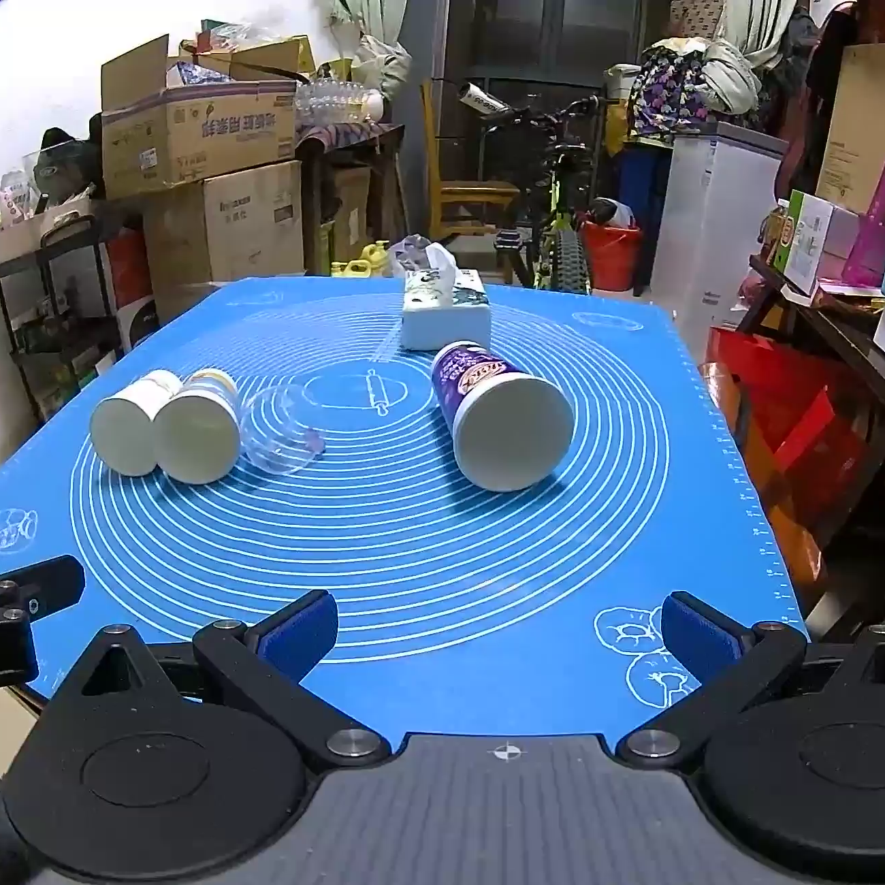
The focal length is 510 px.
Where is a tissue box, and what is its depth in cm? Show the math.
Position in the image: (434, 320)
Endpoints: (403, 311), (489, 309)
Span in the image = √((489 - 403)² + (311 - 309)²) = 86 px
Real span ≈ 8.5 cm
Distance from the camera = focal length · real span / span in the image = 510 · 8.5 / 86 = 50.4 cm
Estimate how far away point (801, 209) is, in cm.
87.2
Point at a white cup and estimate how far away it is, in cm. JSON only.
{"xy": [120, 425], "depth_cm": 29.6}
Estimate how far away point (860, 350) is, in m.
0.650
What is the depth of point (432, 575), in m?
0.281
